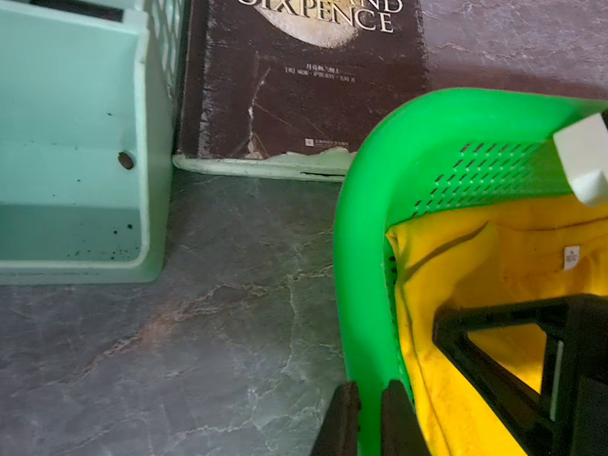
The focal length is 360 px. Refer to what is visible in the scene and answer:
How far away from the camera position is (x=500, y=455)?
0.182 m

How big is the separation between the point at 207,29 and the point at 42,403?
0.594 feet

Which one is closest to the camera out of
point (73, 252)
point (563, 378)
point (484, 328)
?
point (563, 378)

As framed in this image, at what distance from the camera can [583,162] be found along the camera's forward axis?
0.118 m

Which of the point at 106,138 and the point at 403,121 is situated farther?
the point at 106,138

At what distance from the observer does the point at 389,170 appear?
0.379 ft

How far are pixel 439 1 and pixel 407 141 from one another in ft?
0.784

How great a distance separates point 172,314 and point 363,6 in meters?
0.213

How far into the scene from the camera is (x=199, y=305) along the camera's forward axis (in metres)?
0.194

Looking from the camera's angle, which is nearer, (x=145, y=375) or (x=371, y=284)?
(x=371, y=284)

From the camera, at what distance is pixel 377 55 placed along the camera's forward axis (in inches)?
8.94

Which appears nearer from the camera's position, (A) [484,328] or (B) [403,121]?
(B) [403,121]

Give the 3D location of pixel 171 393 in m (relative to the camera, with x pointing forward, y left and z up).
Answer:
(0.184, 0.057, -0.069)

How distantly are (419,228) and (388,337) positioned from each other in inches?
4.32

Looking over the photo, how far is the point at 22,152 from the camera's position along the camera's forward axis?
0.623 feet

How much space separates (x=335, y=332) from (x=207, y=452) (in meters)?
0.075

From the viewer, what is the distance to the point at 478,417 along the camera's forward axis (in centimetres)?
18.3

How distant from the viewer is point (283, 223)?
211mm

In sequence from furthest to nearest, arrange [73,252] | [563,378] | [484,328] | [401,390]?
[73,252] > [484,328] > [563,378] > [401,390]

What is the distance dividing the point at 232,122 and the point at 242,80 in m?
0.026

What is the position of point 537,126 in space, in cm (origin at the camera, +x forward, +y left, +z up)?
(13.6, -10.0, 4.0)

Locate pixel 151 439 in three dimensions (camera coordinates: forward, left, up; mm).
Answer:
(179, 63, -84)

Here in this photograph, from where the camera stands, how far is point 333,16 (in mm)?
229
